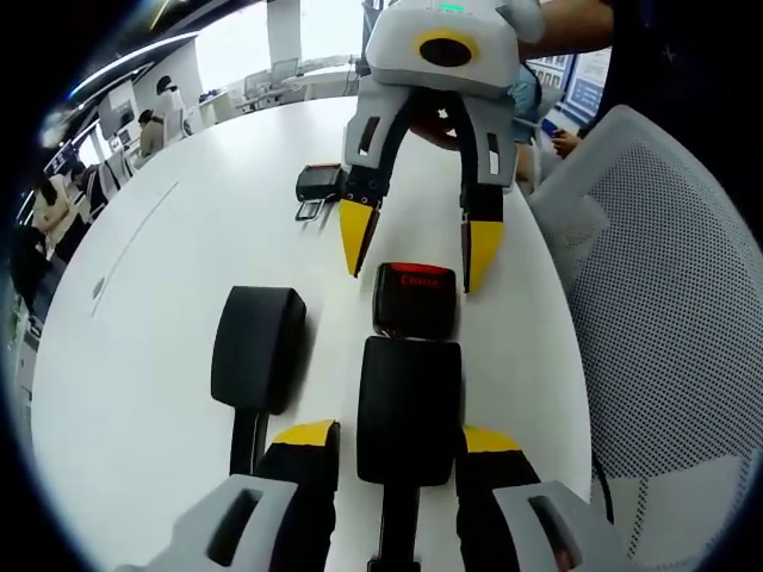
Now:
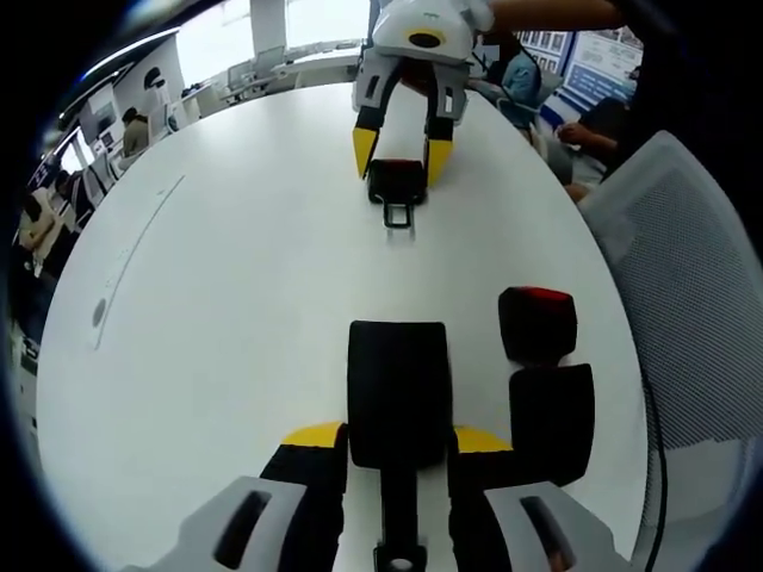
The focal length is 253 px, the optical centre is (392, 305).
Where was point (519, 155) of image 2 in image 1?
hidden
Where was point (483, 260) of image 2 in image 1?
[382, 245]
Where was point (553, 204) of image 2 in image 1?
hidden
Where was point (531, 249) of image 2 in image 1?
[443, 235]
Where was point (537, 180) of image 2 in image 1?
hidden
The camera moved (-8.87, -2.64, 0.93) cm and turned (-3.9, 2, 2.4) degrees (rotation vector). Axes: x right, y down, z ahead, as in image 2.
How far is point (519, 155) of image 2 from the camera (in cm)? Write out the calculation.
Match in image 1: hidden, so can't triangulate
Depth ≈ 28.1 cm
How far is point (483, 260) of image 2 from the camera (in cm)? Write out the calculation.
Match in image 1: (382, 245)
Lens distortion: small
With the camera's turn undone = (382, 245) rotated by (3.9, -2, -2.4) degrees = (370, 227)
Shift in x = 370 − 483 = -113 px
Pixels from centre = 370 − 392 = -22 px
Depth = (focal length × move right − pixels from centre × move ahead) ÷ shift = (253 × (-8.87) − (-22) × 0.93) ÷ (-113) = (-2244.11 − (-20.46)) ÷ (-113) = -2223.65 ÷ (-113) = 19.7 cm
